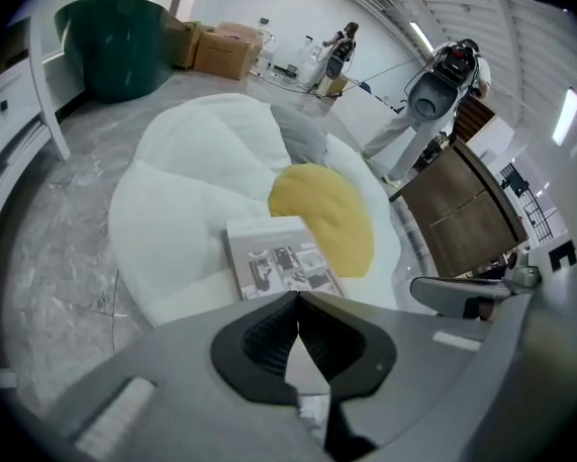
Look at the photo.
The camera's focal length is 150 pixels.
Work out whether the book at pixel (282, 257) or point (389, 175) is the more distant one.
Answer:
point (389, 175)
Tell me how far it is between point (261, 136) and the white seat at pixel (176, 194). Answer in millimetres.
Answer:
314
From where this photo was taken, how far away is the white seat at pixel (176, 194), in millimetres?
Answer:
252
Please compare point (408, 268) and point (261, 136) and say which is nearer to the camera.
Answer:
point (261, 136)
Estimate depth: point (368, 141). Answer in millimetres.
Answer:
1437
